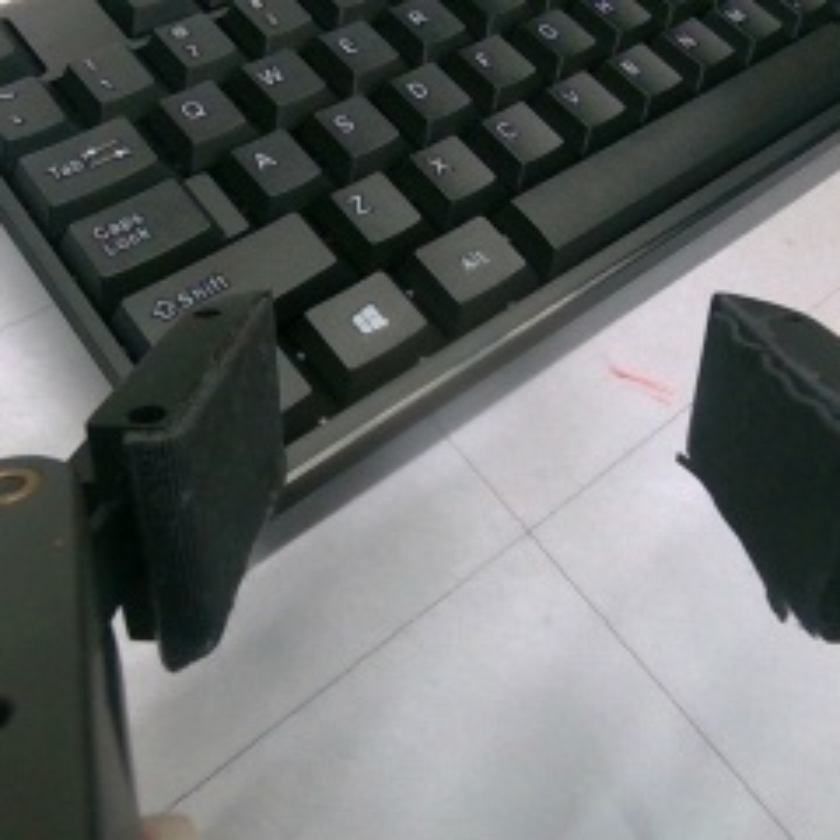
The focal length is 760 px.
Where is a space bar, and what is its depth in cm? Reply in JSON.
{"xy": [603, 197], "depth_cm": 15.3}
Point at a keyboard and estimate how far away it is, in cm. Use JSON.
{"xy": [418, 166], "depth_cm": 14.9}
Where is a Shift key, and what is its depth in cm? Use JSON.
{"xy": [281, 264], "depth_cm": 13.5}
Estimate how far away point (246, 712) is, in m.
0.117
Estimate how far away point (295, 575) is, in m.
0.128
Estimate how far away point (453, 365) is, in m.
0.136
